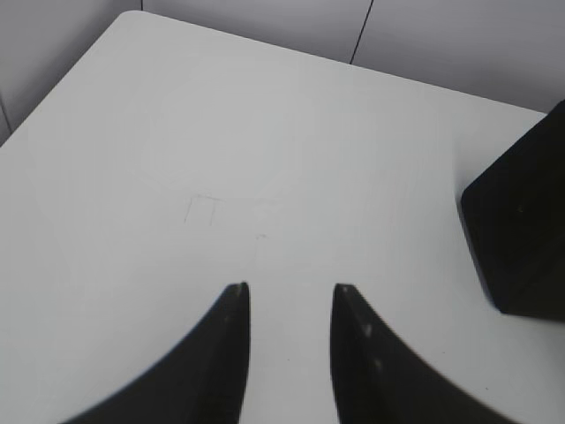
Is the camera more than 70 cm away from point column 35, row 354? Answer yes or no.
No.
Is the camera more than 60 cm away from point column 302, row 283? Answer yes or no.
No.
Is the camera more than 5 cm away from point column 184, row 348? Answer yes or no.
Yes.
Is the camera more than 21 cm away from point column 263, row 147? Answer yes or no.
Yes.
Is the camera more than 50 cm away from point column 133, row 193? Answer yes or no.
No.
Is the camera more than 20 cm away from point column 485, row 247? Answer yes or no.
Yes.
